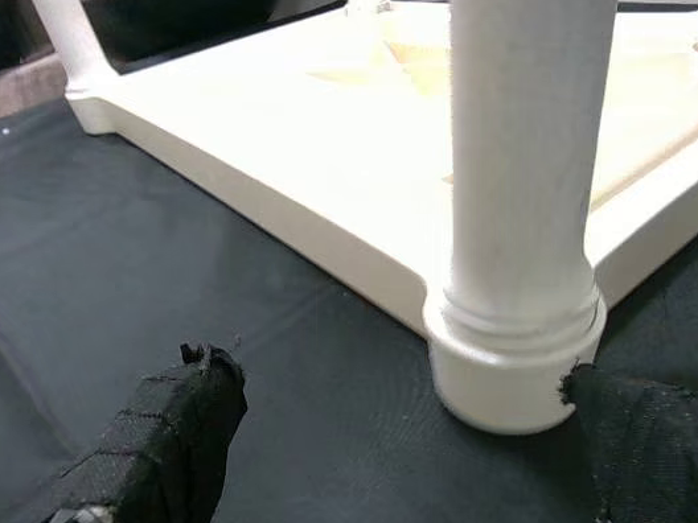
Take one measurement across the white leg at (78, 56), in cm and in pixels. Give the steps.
True size ≈ 3.6 cm
Edge pixels: (62, 63), (101, 49)
Apparent size = √((101 - 62)² + (63 - 49)²) = 41 px
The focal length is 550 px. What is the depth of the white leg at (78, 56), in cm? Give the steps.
Distance = focal length × true size / apparent size = 550 × 3.6 / 41 = 48.3 cm
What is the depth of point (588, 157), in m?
0.127
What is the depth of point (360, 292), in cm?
23.4
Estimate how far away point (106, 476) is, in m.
0.064
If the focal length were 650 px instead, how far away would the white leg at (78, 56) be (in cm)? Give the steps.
Distance = focal length × true size / apparent size = 650 × 3.6 / 41 = 57.1 cm
